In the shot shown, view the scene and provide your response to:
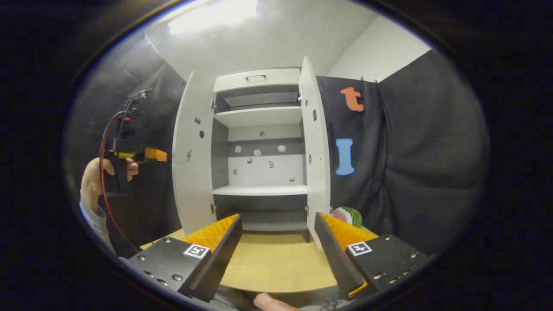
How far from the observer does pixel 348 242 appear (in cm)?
8.4

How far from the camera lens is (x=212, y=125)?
26.83 inches

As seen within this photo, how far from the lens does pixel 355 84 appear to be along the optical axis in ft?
3.03

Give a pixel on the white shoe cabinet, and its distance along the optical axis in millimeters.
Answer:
[259,130], 916 millimeters

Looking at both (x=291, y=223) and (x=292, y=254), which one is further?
(x=291, y=223)

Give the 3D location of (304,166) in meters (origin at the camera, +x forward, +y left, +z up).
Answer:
(0.801, -0.161, -0.048)

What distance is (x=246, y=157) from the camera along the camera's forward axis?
2.999 feet

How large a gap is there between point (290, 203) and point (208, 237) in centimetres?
89.9

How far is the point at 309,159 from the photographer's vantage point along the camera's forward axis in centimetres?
56.2

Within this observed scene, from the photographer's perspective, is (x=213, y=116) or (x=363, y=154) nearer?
(x=213, y=116)

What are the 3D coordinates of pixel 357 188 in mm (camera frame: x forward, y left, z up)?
(954, -638, -265)

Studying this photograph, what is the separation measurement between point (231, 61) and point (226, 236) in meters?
2.33

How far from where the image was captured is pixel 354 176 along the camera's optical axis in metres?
0.95

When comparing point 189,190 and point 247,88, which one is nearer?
point 189,190

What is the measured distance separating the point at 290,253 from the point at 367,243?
609mm

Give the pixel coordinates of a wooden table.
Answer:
(272, 264)

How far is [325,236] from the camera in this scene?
0.353 ft

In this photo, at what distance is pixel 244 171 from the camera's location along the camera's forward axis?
91.3 cm

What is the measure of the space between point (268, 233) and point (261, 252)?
8.39 inches
